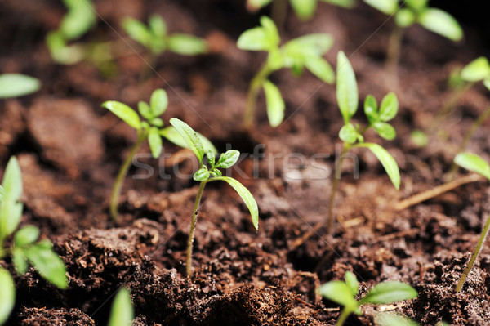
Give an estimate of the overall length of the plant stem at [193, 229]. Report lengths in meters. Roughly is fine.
0.03 m

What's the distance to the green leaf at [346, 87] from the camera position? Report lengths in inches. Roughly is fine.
10 in

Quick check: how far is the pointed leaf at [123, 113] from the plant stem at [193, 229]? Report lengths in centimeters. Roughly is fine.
5 cm

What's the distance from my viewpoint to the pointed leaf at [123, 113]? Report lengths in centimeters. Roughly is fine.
24 cm

